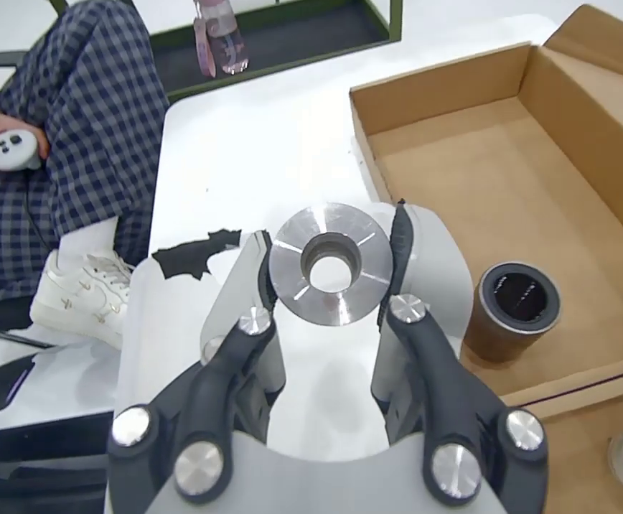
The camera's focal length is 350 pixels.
480 millimetres: is the cardboard box seen at [542, 156] farther than that from the camera?
No.
Which one is deeper in the image, the surface at [401, 133] or the surface at [138, 301]?
The surface at [401, 133].
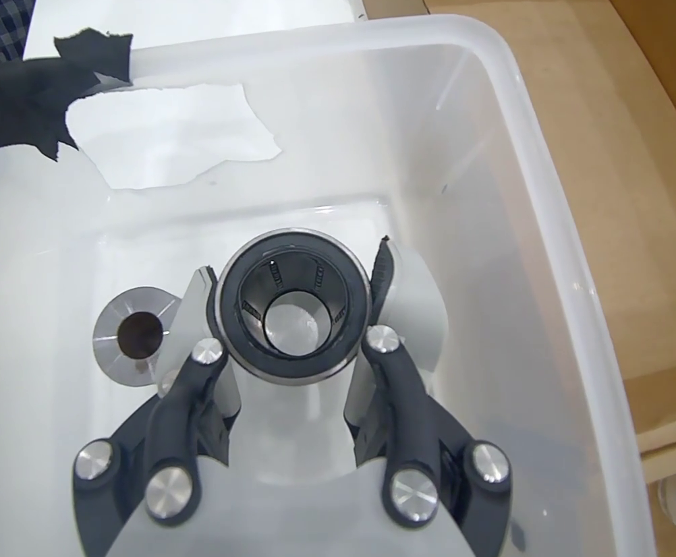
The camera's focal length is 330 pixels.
160 millimetres: is the surface at [467, 310] farther than that from the camera?
No.
Which one is deeper in the image, the surface at [52, 135] or the surface at [573, 187]?
The surface at [573, 187].
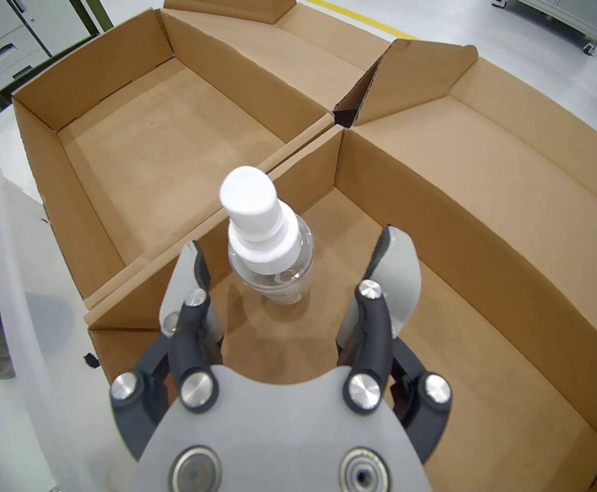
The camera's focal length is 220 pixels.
100 millimetres: is the surface at [478, 115] farther than that from the camera?
Yes.
Which one is deeper in the image, the surface at [207, 37] or the cardboard box seen at [465, 195]?
The surface at [207, 37].
